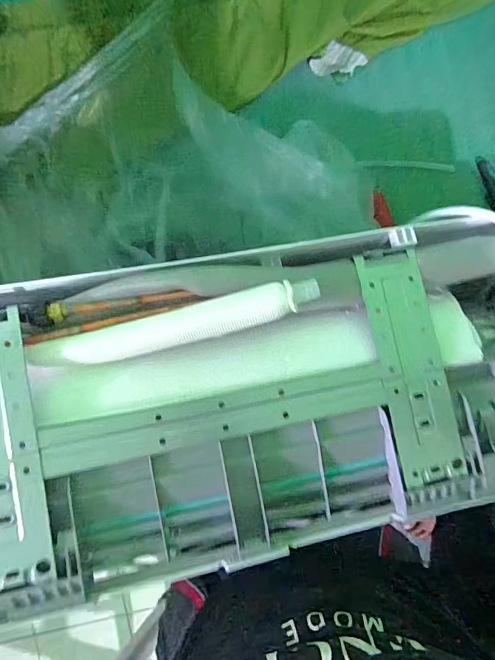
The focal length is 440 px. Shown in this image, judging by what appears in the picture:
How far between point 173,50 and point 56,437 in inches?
23.37

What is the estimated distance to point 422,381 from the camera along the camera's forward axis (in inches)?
15.94

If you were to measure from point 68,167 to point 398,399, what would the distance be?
2.067 ft

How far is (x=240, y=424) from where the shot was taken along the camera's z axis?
0.378 meters

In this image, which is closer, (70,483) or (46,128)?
(70,483)

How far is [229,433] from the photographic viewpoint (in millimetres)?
377

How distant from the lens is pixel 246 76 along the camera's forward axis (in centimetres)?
76.4

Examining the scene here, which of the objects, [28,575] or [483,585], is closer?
[28,575]

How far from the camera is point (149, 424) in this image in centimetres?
36.6

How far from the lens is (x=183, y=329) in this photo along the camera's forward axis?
0.369m

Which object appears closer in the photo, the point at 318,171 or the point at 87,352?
the point at 87,352

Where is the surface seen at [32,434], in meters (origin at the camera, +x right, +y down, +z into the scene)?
(-0.171, 0.083, 0.351)

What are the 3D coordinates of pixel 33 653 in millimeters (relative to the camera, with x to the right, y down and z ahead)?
(-729, 1105, 1500)

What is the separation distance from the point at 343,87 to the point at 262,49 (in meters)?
0.154

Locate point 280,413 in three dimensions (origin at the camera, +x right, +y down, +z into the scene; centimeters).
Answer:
(2.9, 7.4, 38.2)

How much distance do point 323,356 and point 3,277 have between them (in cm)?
53.8

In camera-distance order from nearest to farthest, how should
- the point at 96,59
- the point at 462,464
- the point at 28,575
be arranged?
the point at 28,575 → the point at 462,464 → the point at 96,59

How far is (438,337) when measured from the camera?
0.413 m

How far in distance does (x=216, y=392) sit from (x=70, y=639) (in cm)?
142.9

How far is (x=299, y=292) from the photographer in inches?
14.40

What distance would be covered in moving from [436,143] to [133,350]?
670 millimetres

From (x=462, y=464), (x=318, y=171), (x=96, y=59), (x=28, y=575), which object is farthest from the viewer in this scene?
(x=96, y=59)

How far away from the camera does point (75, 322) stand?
0.381 metres
